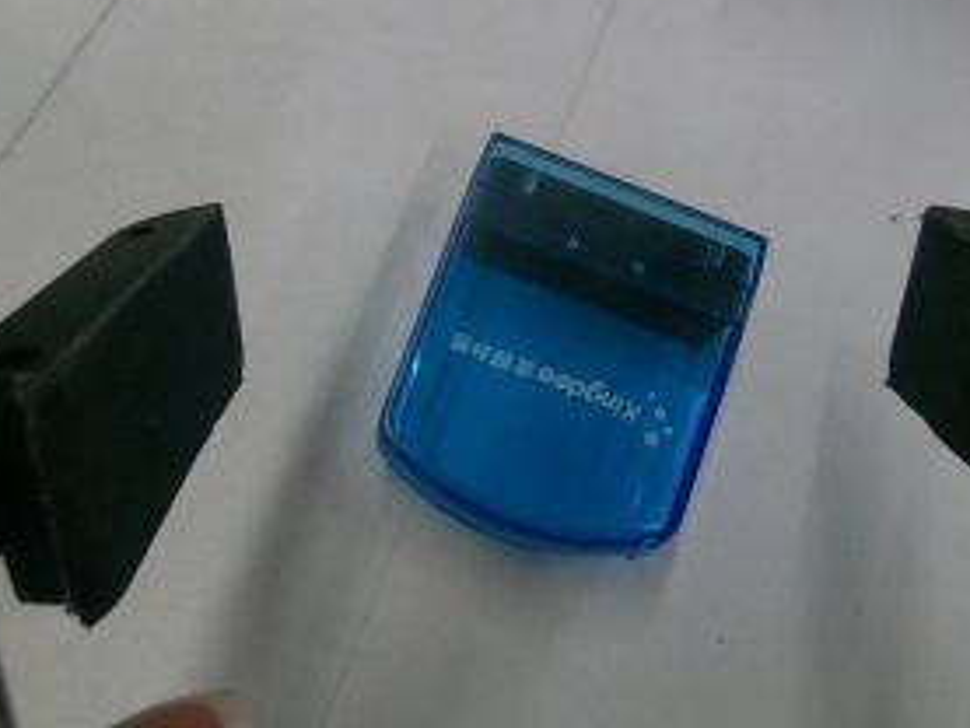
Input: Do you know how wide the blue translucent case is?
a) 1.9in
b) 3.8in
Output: a) 1.9in
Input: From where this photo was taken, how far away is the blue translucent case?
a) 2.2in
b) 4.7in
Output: b) 4.7in
